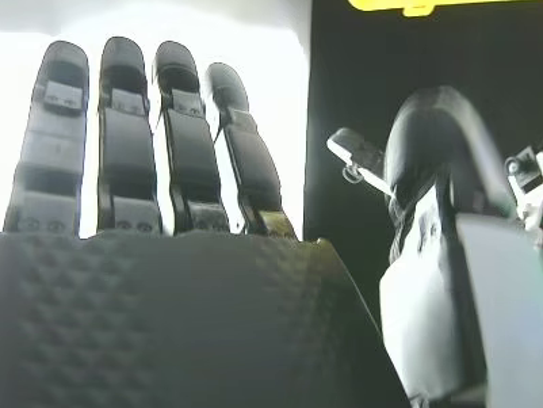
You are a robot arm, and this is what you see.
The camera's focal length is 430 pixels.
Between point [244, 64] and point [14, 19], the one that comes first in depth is point [14, 19].
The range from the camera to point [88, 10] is 38.9 cm.
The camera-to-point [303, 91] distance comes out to 59.6 cm.
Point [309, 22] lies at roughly 58.3 cm from the camera.
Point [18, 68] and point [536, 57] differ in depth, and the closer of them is point [18, 68].
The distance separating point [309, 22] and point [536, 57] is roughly 34.7 cm.
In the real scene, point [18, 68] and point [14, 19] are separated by 4.0 cm, point to point.
